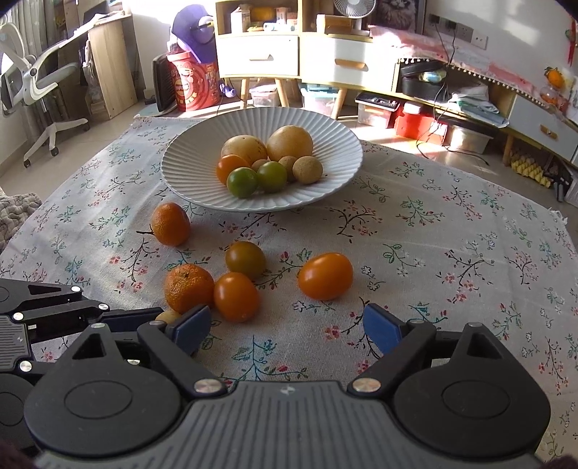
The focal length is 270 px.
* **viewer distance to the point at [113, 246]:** 8.7in
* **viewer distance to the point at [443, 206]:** 10.1in
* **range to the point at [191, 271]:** 6.9in
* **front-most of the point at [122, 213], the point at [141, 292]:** The point at [141, 292]
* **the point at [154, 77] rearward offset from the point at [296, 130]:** 30.6in
